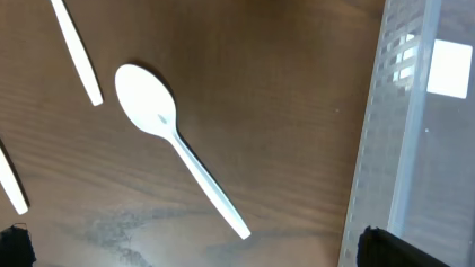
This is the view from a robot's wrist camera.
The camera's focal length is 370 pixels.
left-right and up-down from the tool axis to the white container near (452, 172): 21.3 centimetres right, then 9.7 centimetres down
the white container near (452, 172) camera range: 29.5 centimetres
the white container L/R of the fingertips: right
